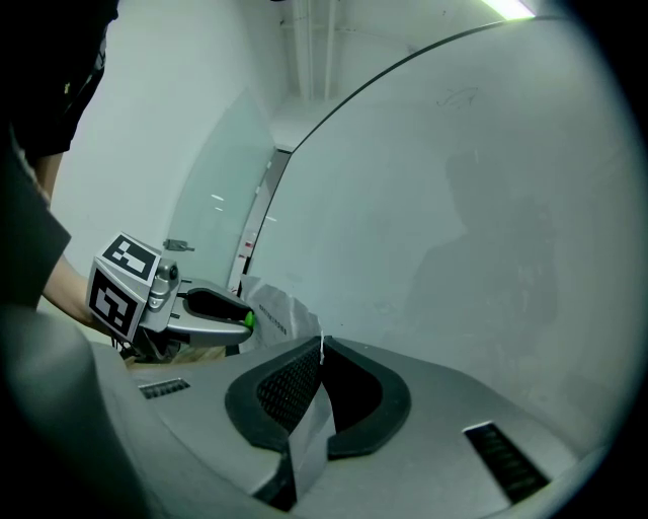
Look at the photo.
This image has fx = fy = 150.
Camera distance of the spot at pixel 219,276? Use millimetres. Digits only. 1360
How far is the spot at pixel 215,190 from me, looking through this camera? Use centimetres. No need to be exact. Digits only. 102
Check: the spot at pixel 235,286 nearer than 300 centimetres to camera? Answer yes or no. Yes.
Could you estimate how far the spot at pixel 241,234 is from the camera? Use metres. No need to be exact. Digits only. 1.53
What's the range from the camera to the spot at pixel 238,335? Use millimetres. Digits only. 153
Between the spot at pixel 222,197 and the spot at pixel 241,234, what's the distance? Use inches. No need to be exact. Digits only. 19
